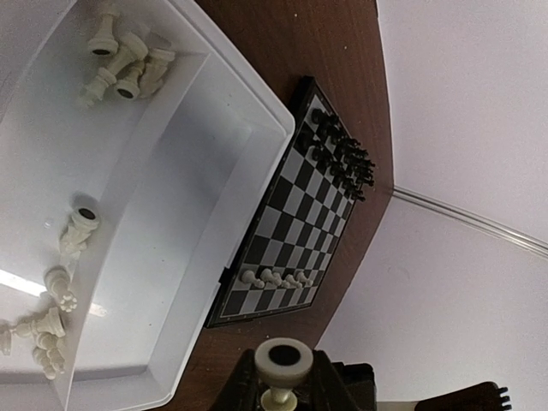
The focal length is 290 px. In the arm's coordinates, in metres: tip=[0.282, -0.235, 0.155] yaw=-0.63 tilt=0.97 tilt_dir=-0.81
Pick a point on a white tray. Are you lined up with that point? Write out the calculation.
White tray: pixel (174, 167)
Spot straight below the gripper: (103, 226)
Error right in the picture ≈ 0.063 m
Error up in the picture ≈ 0.017 m
Picture right, in the arm's axes = (cos(yaw), sin(yaw)) = (cos(-0.63), sin(-0.63)) = (0.808, -0.589)
Picture up, in the arm's axes = (-sin(yaw), cos(yaw)) = (0.589, 0.808)
Move = error right × picture right + error up × picture up = 0.063 × (0.808, -0.589) + 0.017 × (0.589, 0.808) = (0.061, -0.023) m
Target = tip + move = (0.282, -0.235) + (0.061, -0.023) = (0.343, -0.258) m
Distance to move = √(0.061² + (-0.023)²) = 0.065 m
Lined up (within 0.02 m)? 0.065 ≥ 0.02, so no
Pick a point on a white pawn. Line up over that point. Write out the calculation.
White pawn: pixel (57, 278)
Spot straight below the gripper: (103, 226)
Error right in the picture ≈ -0.044 m
Error up in the picture ≈ -0.012 m
Picture right, in the arm's axes = (cos(yaw), sin(yaw)) = (cos(-0.63), sin(-0.63)) = (0.808, -0.589)
Picture up, in the arm's axes = (-sin(yaw), cos(yaw)) = (0.589, 0.808)
Move = error right × picture right + error up × picture up = -0.044 × (0.808, -0.589) + (-0.012) × (0.589, 0.808) = (-0.043, 0.016) m
Target = tip + move = (0.282, -0.235) + (-0.043, 0.016) = (0.239, -0.219) m
Distance to move = √((-0.043)² + 0.016²) = 0.046 m
Lined up to begin with (within 0.02 m)? 0.046 ≥ 0.02, so no
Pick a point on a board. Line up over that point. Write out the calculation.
Board: pixel (312, 193)
Spot straight below the gripper: (103, 226)
Error right in the picture ≈ 0.241 m
Error up in the picture ≈ -0.078 m, ignoring height (the point only appears above the landing spot because of the viewpoint)
Picture right, in the arm's axes = (cos(yaw), sin(yaw)) = (cos(-0.63), sin(-0.63)) = (0.808, -0.589)
Picture up, in the arm's axes = (-sin(yaw), cos(yaw)) = (0.589, 0.808)
Move = error right × picture right + error up × picture up = 0.241 × (0.808, -0.589) + (-0.078) × (0.589, 0.808) = (0.149, -0.205) m
Target = tip + move = (0.282, -0.235) + (0.149, -0.205) = (0.431, -0.440) m
Distance to move = √(0.149² + (-0.205)²) = 0.253 m
Lined up to begin with (within 0.02 m)? 0.253 ≥ 0.02, so no
